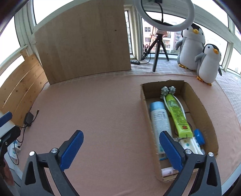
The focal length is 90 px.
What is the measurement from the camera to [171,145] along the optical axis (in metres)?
0.073

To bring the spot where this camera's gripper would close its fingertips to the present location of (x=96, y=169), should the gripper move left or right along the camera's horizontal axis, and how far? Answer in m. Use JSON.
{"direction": "left", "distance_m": 0.061}

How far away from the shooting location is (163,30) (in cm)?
28.0

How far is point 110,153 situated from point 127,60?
387 millimetres

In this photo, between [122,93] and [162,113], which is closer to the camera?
[162,113]

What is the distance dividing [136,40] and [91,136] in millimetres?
486

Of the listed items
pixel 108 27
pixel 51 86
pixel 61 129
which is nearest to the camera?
pixel 61 129

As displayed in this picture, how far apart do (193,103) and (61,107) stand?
0.493 metres

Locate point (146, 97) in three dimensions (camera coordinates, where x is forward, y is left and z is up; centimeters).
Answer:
(29.9, -8.2, 2.4)

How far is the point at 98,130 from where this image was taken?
0.258 m

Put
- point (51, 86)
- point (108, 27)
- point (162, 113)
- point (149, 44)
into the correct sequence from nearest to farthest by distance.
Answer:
point (162, 113)
point (108, 27)
point (149, 44)
point (51, 86)

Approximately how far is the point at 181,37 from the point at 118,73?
46.0cm

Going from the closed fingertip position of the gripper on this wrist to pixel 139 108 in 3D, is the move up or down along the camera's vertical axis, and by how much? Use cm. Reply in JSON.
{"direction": "up", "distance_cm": 2.4}

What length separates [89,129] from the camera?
264 millimetres

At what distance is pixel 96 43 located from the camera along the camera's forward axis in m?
0.350

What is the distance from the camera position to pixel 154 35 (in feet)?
1.128

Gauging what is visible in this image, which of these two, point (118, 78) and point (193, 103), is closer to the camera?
point (193, 103)

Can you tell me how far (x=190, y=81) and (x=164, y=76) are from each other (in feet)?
0.440

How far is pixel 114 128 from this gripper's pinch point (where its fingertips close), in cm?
13.3

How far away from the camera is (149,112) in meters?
0.268

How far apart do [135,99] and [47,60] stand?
1.830 feet

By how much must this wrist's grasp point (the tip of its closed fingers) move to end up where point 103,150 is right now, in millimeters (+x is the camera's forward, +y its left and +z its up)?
(91, 48, -82)

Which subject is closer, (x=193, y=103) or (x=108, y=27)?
(x=193, y=103)

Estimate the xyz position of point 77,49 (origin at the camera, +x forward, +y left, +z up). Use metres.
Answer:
(0.363, 0.215, 0.273)

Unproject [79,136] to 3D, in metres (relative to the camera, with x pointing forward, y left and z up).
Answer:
(0.095, 0.047, -0.037)

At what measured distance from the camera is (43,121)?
1.005ft

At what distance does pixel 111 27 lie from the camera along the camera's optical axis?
0.981ft
